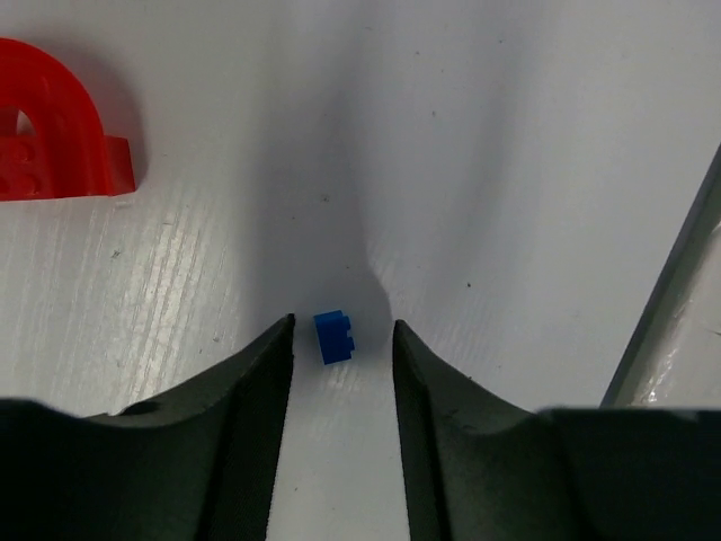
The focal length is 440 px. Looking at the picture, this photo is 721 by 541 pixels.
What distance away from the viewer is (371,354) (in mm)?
161

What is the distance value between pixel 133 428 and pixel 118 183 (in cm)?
9.9

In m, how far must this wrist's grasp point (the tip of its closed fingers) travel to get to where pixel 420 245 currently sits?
0.039

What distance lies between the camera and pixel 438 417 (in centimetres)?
7.1

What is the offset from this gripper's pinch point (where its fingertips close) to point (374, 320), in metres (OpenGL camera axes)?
(0.012, 0.001, -0.009)

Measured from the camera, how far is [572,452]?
0.105 feet

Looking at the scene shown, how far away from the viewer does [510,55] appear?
143 mm

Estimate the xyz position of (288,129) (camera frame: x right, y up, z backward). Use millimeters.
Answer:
(-22, 45, -137)

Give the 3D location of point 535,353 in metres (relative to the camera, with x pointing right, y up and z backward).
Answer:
(0.069, -0.031, -0.172)

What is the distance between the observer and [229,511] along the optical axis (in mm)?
76

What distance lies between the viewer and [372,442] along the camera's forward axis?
0.171 meters

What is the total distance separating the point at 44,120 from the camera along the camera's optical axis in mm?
112

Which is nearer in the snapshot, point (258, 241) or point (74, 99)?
point (74, 99)

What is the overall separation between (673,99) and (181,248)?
17.8cm

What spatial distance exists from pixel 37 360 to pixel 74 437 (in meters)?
0.130

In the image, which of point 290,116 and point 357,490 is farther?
point 357,490

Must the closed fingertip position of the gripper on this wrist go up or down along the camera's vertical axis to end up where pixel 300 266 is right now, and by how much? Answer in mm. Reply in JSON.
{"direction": "up", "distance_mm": 20}

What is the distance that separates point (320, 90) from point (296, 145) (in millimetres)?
18

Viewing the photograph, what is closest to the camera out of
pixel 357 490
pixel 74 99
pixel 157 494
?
pixel 157 494

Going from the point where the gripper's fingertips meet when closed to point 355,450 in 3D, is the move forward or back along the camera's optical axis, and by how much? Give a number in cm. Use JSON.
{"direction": "forward", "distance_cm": 2.1}

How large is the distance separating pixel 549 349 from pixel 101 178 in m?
0.164

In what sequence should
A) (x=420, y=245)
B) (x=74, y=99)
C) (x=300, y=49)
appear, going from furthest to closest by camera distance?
(x=420, y=245) > (x=300, y=49) > (x=74, y=99)

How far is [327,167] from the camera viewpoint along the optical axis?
14.2 cm

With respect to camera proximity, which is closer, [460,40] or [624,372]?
[460,40]

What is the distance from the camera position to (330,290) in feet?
0.501

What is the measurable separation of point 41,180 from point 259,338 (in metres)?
0.070

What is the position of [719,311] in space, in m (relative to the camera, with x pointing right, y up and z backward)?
(0.145, -0.015, -0.176)
